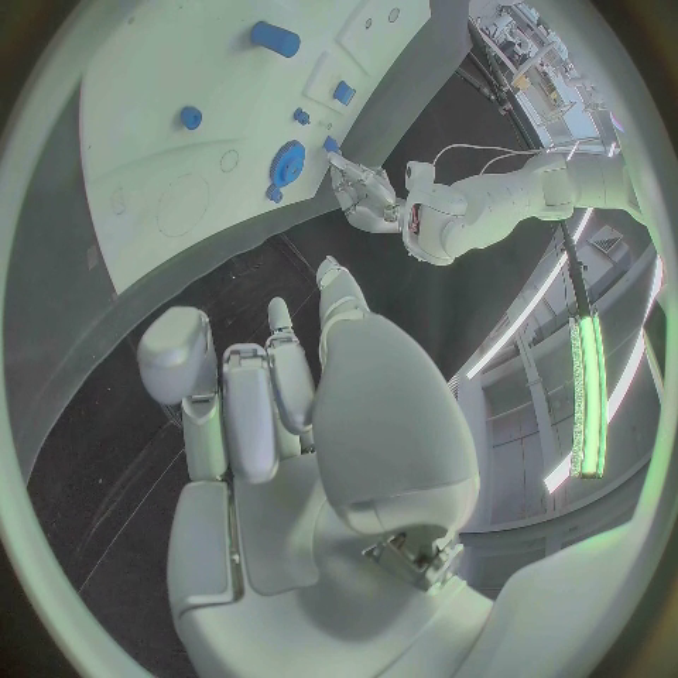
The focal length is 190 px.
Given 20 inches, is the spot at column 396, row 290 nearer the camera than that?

No

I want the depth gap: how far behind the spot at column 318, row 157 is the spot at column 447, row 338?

The spot at column 447, row 338 sits 29.6 inches further back.

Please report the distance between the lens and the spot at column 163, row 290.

7.7 inches, roughly.

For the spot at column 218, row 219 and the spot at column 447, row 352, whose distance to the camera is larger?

The spot at column 447, row 352 is more distant.

